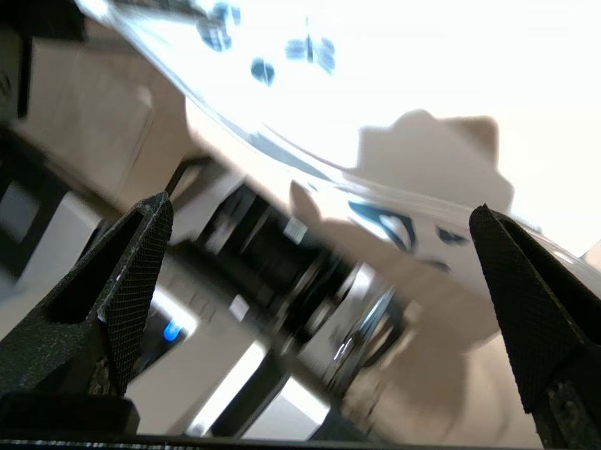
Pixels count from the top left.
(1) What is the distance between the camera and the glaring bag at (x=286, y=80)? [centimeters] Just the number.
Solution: 26.1
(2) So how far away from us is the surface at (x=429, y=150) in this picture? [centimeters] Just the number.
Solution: 23.7
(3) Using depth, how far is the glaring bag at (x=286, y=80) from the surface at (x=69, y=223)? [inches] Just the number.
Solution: 13.0
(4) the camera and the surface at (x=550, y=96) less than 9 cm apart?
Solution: no
